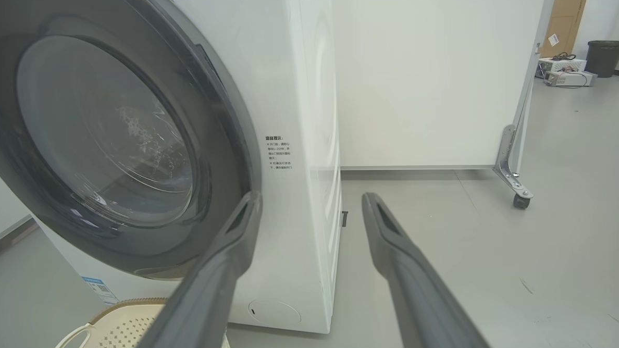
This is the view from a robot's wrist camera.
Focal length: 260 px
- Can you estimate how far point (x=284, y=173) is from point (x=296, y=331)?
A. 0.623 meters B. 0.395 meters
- B.
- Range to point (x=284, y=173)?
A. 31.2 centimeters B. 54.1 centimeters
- A.
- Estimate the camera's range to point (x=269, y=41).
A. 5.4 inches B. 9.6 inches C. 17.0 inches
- B.
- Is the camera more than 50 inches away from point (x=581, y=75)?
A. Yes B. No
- A.
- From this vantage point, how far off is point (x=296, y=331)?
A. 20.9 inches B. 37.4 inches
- A.
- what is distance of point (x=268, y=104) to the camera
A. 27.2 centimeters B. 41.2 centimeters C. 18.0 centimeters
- A.
